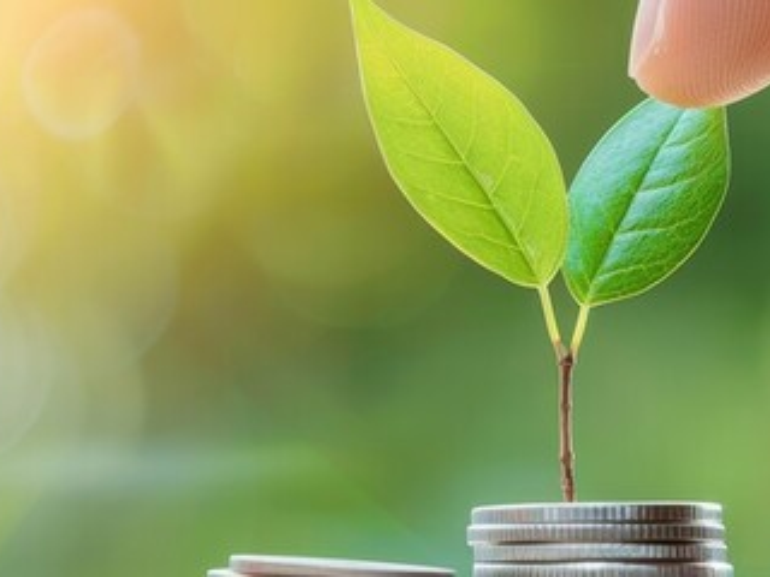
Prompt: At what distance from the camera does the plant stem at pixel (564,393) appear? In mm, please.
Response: 227 millimeters

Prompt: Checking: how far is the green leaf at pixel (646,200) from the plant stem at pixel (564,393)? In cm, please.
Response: 2.0 centimeters

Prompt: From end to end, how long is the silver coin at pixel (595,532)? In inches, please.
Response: 0.9 inches

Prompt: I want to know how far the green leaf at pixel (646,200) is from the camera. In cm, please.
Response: 22.4 centimeters

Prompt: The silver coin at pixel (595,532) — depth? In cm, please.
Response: 20.9 centimeters

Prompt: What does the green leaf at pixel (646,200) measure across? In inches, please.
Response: 0.5 inches

